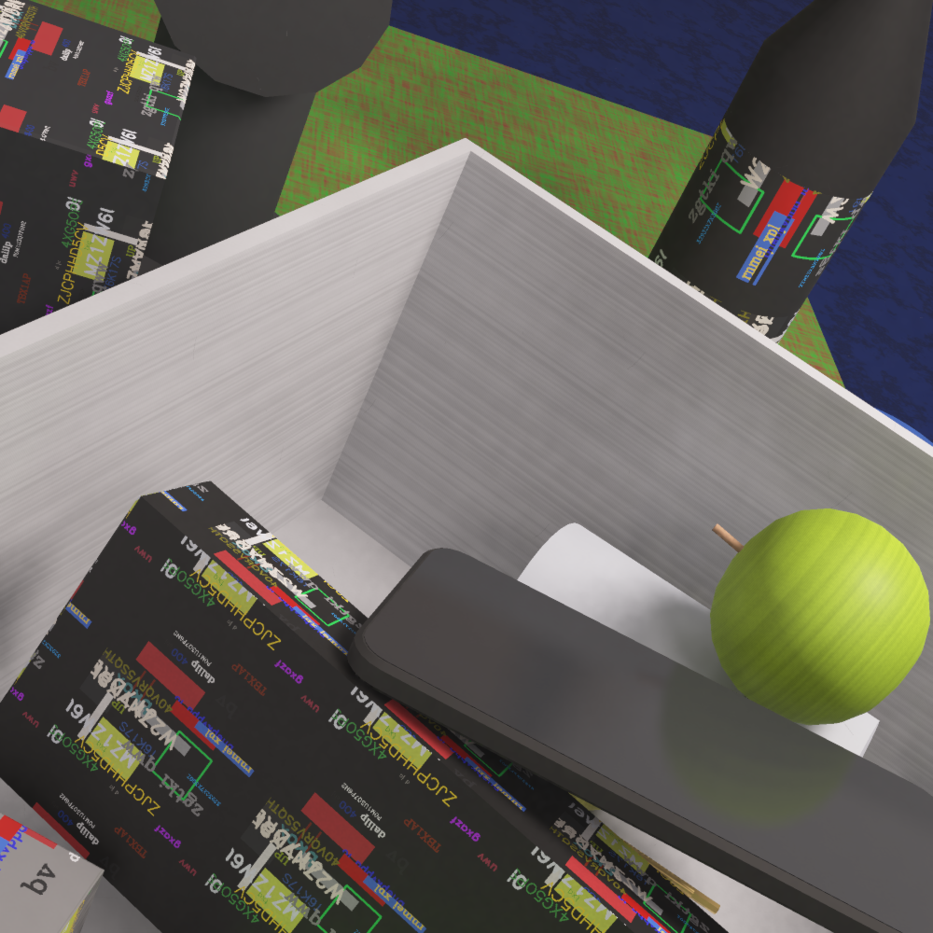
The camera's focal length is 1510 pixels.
Question: In the actual world, the surface at [863, 457] is how far from the surface at [638, 69]?
A) 306.2 cm
B) 549.1 cm
Answer: A

Question: What's the front-to-back distance from the surface at [86, 516] to the surface at [458, 78], relative to the camera?
A) 55.0 cm
B) 38.3 cm
Answer: A

Question: Kindly provide the distance between the surface at [295, 286] and the surface at [86, 516].
A) 9.4 cm
B) 17.4 cm
C) 32.5 cm
D) 60.6 cm
Answer: A

